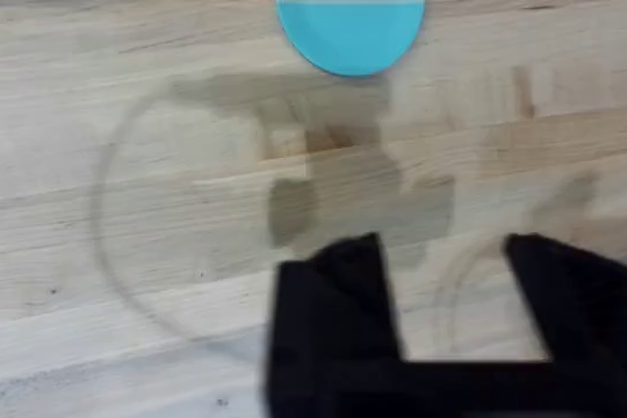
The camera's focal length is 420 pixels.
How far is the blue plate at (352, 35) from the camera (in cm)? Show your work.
Actual span ≈ 9.8 cm
Opposite edges: (288, 38), (413, 38)
Apparent span = 413 - 288 = 125 px
Distance from the camera = focal length · actual span / apparent span = 420 · 9.8 / 125 = 32.9 cm
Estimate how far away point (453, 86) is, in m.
0.355
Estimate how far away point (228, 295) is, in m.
0.352
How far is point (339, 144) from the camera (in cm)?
34.7
